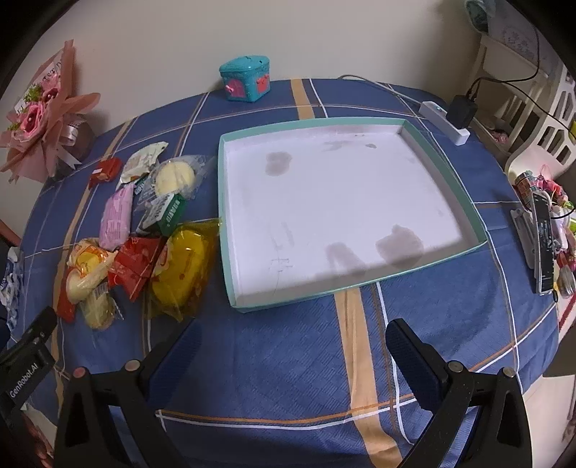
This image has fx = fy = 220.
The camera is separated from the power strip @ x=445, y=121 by 29.9 cm.
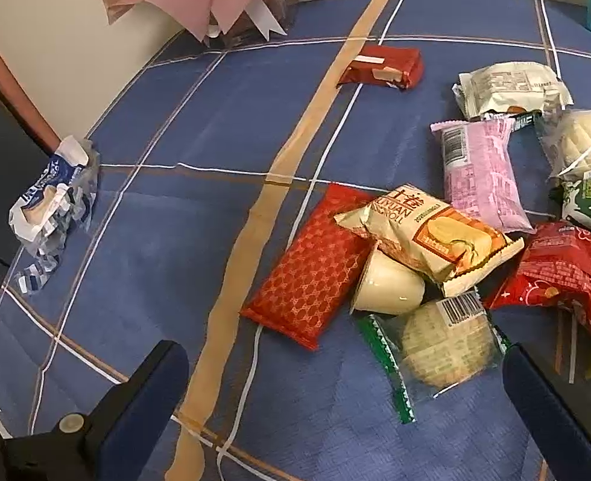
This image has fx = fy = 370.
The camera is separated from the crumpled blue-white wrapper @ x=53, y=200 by 37.0 cm.
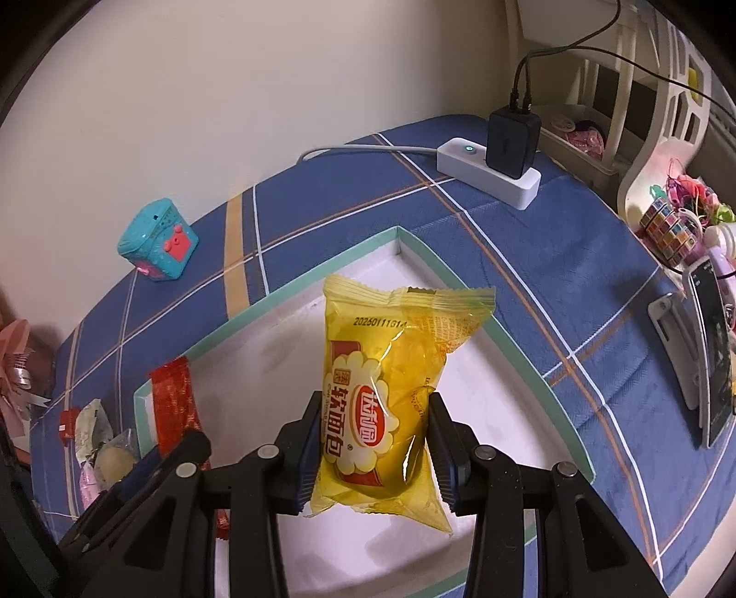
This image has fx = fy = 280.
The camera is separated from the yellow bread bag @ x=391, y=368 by 9.6 cm.
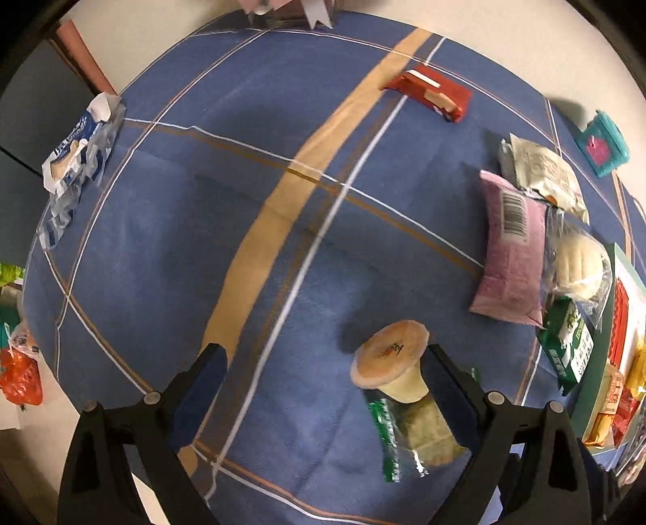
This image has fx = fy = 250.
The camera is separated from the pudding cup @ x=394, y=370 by 11.0 cm.
